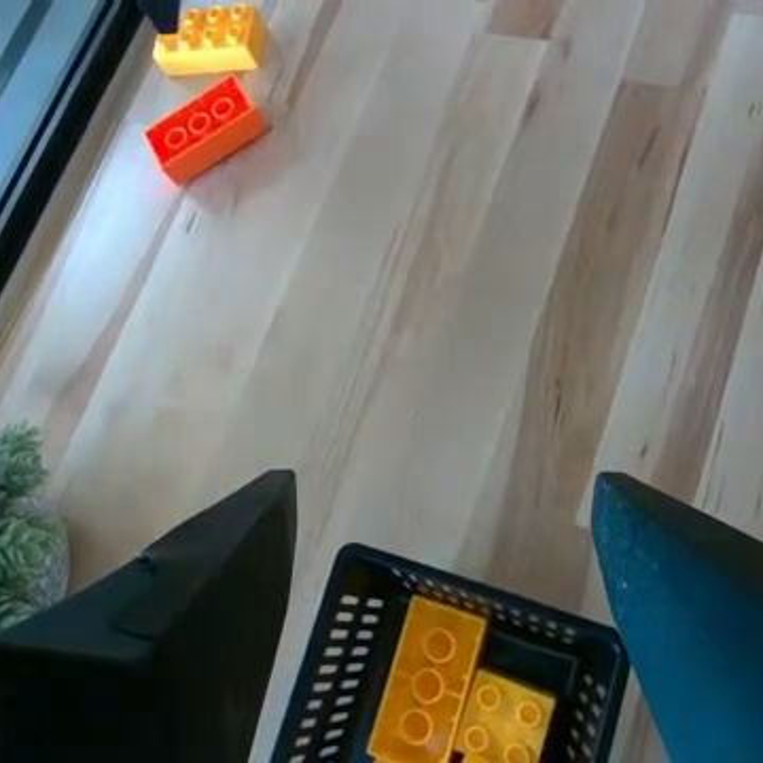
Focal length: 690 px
Q: With sorted(objs, key=lambda o: o.x), would the yellow block located at [217, 43] appear before or after a detection at the image's centre column?
A: before
Q: Sideways bump of the yellow block located at [217, 43] with the gripper: leading edge is right or left, camera view?
A: left
Q: Of the left or right border of the picture, which does the black basket located at [533, 647] sit nearer to?
A: right
